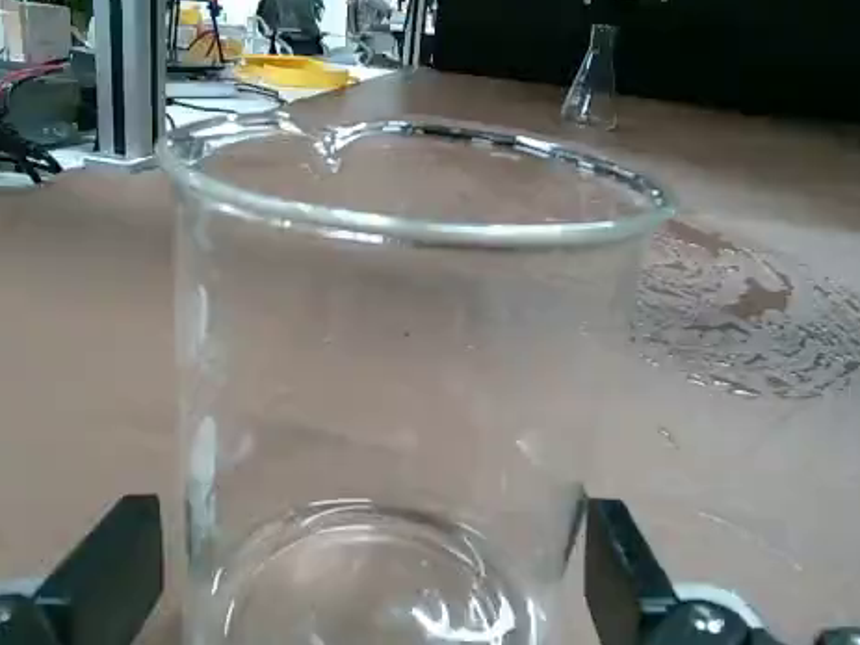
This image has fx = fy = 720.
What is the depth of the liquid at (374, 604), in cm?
17.2
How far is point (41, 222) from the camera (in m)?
0.43
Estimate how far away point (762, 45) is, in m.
1.54
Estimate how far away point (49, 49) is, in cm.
110.3
